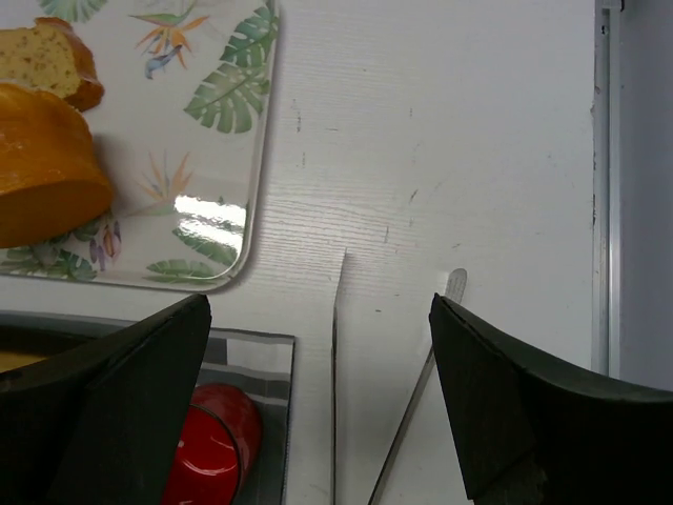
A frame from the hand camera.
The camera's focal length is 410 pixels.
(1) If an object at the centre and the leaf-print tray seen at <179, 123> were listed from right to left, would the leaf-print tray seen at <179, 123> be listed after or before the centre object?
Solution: after
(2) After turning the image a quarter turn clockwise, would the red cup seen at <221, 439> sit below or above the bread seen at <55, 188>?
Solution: below
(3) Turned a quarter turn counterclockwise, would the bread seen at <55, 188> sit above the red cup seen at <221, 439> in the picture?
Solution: no
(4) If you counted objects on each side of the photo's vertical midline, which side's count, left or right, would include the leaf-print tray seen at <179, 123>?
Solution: left
